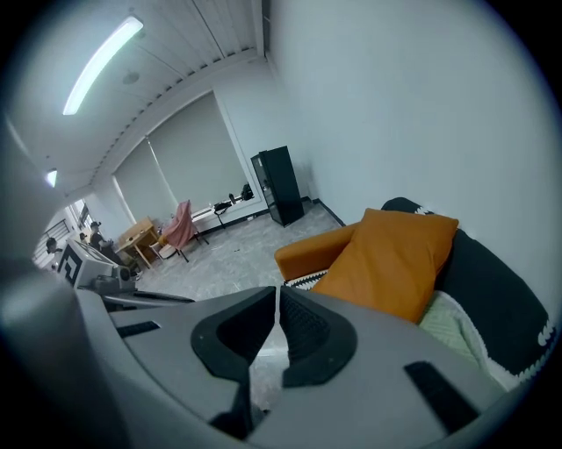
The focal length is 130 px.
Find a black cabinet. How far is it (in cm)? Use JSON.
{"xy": [278, 183], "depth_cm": 165.9}
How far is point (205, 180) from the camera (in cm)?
235.7
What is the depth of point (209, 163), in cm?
221.8
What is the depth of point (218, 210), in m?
2.503
